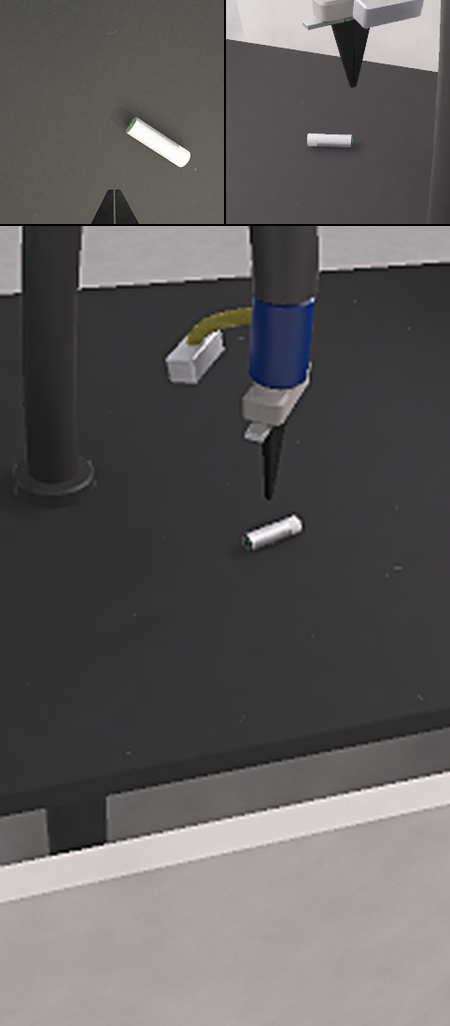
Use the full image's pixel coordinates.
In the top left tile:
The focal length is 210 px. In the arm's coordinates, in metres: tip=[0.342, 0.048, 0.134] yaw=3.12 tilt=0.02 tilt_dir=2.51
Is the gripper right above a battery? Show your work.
Battery: at (158, 142)
Going straight down, the gripper lands at: (111, 145)
Error right in the image ≈ 0.044 m
Error up in the image ≈ 0.008 m
Image right, in the arm's axes = (cos(yaw), sin(yaw)) = (cos(3.12), sin(3.12)) = (-1.000, 0.022)
Image up, in the arm's axes = (-sin(yaw), cos(yaw)) = (-0.022, -1.000)
Move = error right × image right + error up × image up = 0.044 × (-1.000, 0.022) + 0.008 × (-0.022, -1.000) = (-0.044, -0.007) m
New position = tip + move = (0.342, 0.048) + (-0.044, -0.007) = (0.298, 0.041) m
Length of the move = √((-0.044)² + (-0.007)²) = 0.045 m
Lined up (within 0.02 m)? 0.045 ≥ 0.02, so no
